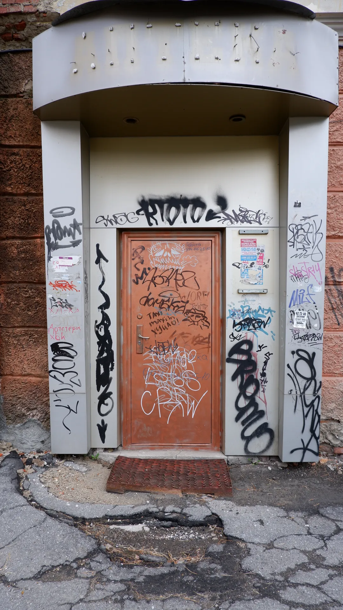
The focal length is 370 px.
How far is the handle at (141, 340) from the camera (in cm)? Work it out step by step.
Edge pixels: (142, 325), (142, 353)
Physical size ≈ 27.4 cm
Apparent size = 353 - 325 = 28 px
Depth = focal length × physical size / apparent size = 370 × 27.4 / 28 = 362.1 cm
